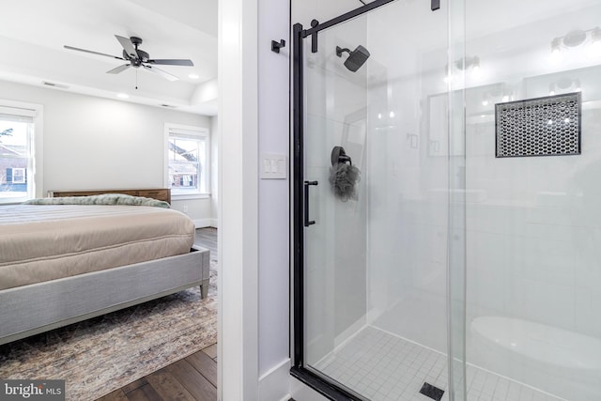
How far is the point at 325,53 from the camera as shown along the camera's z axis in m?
1.68

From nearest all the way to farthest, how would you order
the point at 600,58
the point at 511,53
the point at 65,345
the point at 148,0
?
the point at 600,58 < the point at 511,53 < the point at 65,345 < the point at 148,0

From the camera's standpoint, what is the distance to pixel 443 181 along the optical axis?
1700mm

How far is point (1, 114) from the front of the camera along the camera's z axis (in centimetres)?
398

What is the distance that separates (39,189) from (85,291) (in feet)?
10.4

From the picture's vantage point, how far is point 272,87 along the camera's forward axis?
1.48 meters

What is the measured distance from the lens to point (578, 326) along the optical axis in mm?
1523

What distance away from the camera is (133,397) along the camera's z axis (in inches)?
60.4

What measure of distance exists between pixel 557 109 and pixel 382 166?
902mm

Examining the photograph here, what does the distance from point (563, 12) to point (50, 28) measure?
4.47 meters

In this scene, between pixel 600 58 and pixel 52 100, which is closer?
pixel 600 58

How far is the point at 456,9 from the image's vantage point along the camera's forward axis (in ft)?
4.81

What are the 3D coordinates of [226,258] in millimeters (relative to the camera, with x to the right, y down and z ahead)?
(-345, 272, 1407)

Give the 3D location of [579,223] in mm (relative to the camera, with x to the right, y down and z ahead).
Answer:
(1353, 114, 1458)

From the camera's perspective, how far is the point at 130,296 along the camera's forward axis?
2.31 metres

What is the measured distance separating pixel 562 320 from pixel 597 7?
155cm

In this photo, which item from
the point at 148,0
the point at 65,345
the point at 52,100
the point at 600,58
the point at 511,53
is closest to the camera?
the point at 600,58

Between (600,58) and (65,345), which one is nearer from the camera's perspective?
(600,58)

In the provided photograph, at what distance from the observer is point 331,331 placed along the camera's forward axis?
1.79m

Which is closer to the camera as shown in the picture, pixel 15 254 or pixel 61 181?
pixel 15 254

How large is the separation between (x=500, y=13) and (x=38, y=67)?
4988 mm

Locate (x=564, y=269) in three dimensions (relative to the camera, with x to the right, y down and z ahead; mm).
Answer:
(1347, 354, 1534)

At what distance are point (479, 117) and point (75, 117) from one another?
210 inches
